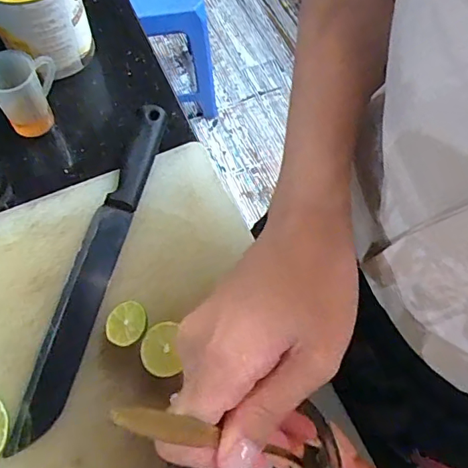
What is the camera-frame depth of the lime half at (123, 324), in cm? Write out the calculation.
Opposite edges: (126, 301), (126, 347)
Actual size across the view ≈ 3.9 cm
Apparent size = 347 - 301 = 46 px
Focal length ≈ 480 px
Depth = focal length · actual size / apparent size = 480 · 3.9 / 46 = 40.7 cm
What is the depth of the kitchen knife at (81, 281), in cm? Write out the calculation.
Opposite edges: (150, 105), (23, 450)
Actual size across the view ≈ 33.3 cm
Apparent size = √((150 - 23)² + (450 - 105)²) = 368 px
Depth = focal length · actual size / apparent size = 480 · 33.3 / 368 = 43.4 cm
